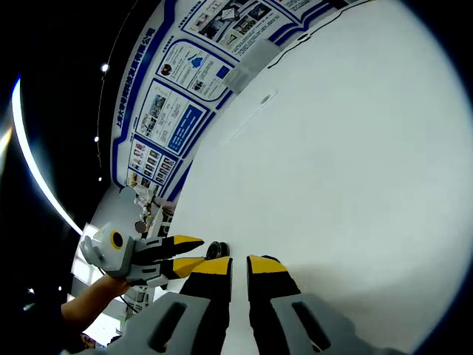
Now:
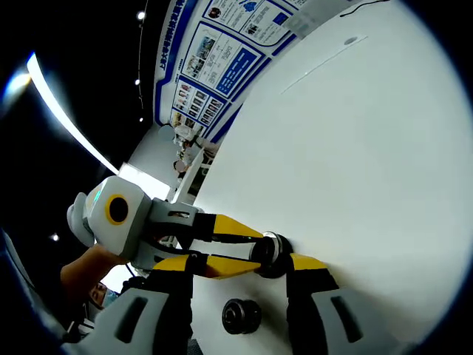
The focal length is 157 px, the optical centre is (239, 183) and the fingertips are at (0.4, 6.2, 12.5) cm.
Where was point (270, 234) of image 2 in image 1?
[215, 243]
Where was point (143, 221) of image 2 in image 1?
[131, 251]
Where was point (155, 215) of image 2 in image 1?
[138, 247]
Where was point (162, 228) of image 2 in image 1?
[144, 254]
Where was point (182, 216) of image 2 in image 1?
[155, 243]
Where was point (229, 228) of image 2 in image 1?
[183, 239]
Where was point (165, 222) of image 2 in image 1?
[146, 249]
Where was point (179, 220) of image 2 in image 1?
[153, 245]
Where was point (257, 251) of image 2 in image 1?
[208, 252]
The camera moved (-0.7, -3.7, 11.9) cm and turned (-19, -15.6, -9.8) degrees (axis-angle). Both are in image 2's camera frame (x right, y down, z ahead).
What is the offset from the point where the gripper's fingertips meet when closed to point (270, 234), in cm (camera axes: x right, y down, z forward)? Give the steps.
Match in image 1: (215, 243)
Lens distortion: small
With the camera's turn undone = (215, 243) rotated by (19, 15.6, 9.8) degrees = (253, 187)
Shift in y = 187 − 234 = -47 px
Pixels from centre = 187 − 183 = 4 px
Depth = (focal length × move down − pixels from centre × move ahead) ÷ shift = (157 × (-3.7) − 4 × 11.9) ÷ (-47) = (-580.9 − 47.6) ÷ (-47) = -628.5 ÷ (-47) = 13.4 cm
Right of the camera ≈ 2.8 cm
Down from the camera ≈ 4.6 cm
Offset = (right, down, depth) − fingertips = (2.8, 4.6, 13.4) − (0.4, 6.2, 12.5) = (2.4, -1.6, 0.9) cm
Would the fingertips close on that exact spot? maybe
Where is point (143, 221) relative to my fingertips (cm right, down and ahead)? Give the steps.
Match in image 1: (131, 251)
Lens distortion: too large to triangulate
Depth ≈ 13.6 cm
Right of the camera ≈ -9.9 cm
Down from the camera ≈ 3.9 cm
Offset = (right, down, depth) − fingertips = (-9.9, 3.9, 13.6) − (0.4, 6.2, 12.5) = (-10.3, -2.3, 1.1) cm
Would the fingertips close on that exact spot? no
